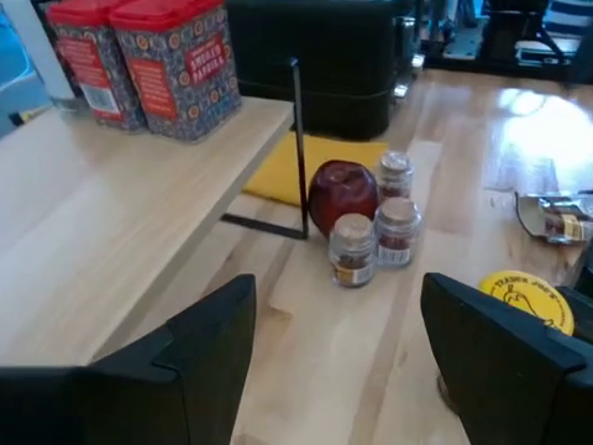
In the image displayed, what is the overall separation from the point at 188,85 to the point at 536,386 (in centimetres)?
24.2

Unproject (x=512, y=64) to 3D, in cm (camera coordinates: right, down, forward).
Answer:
(33.6, -24.5, 62.2)

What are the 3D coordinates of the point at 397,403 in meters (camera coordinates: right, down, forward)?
(0.071, 0.128, 0.281)

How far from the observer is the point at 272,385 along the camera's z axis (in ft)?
0.969

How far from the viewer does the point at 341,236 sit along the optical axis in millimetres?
324

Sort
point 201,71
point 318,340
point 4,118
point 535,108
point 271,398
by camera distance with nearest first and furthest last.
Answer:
point 201,71 < point 271,398 < point 318,340 < point 535,108 < point 4,118

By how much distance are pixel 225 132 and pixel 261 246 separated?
14.9 centimetres

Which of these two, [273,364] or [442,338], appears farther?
[273,364]

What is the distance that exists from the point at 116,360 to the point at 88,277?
5.86 inches

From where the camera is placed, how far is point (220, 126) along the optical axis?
28.5cm

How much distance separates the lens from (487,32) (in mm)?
619

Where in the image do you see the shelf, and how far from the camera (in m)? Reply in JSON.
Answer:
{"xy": [80, 223], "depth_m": 0.220}

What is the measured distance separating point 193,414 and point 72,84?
29.5cm

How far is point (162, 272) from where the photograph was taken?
192 millimetres

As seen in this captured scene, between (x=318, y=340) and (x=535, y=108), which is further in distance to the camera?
(x=535, y=108)

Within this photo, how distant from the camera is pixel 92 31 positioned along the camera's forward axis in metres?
0.237

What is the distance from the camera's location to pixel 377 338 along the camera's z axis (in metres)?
0.319

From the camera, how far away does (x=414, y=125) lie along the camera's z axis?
0.545 meters
